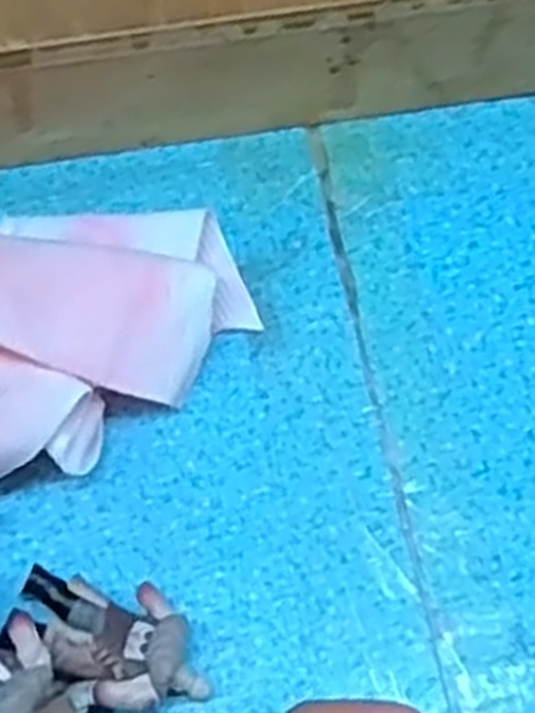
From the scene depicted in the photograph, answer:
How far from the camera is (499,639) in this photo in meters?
0.32

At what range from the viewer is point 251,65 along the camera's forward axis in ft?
1.20

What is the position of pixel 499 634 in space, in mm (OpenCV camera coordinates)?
(68, 81, 317)

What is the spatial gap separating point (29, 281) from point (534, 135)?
19.8 centimetres

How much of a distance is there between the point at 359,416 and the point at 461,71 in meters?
0.14

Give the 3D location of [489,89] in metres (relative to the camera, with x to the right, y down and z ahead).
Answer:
(0.084, -0.101, 0.396)

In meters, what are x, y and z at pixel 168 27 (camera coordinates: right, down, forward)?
(-0.033, -0.109, 0.343)

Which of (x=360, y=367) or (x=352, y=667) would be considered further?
(x=360, y=367)

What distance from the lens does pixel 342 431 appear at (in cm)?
34.3

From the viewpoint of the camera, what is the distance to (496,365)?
353mm

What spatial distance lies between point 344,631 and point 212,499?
56 mm

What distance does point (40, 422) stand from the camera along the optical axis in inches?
12.20

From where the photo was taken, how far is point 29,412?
1.013 ft

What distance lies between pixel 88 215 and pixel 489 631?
0.19 meters

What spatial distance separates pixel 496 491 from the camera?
33.6 centimetres

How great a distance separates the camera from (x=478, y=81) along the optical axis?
0.39m

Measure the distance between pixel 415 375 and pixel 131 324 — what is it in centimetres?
9.6

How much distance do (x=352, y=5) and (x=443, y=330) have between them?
0.371 feet

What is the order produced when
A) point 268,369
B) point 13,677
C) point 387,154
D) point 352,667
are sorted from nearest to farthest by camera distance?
point 13,677 → point 352,667 → point 268,369 → point 387,154

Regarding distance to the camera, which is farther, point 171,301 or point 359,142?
point 359,142

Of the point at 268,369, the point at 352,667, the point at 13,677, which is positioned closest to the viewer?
the point at 13,677

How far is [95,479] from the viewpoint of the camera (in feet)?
1.10
